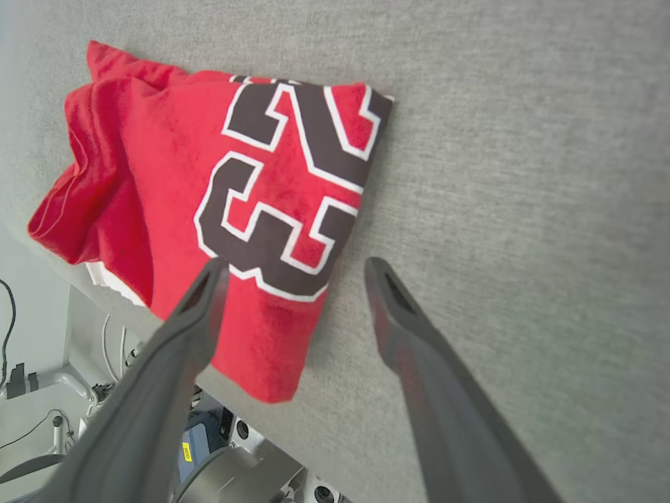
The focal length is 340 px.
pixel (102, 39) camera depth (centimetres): 24.0
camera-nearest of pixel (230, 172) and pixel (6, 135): pixel (230, 172)
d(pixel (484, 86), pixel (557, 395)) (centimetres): 10.9
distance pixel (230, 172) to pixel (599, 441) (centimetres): 16.4
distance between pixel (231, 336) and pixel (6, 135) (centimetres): 45.7
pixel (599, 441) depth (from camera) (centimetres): 12.1
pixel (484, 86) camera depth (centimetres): 12.4
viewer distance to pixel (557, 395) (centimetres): 12.5
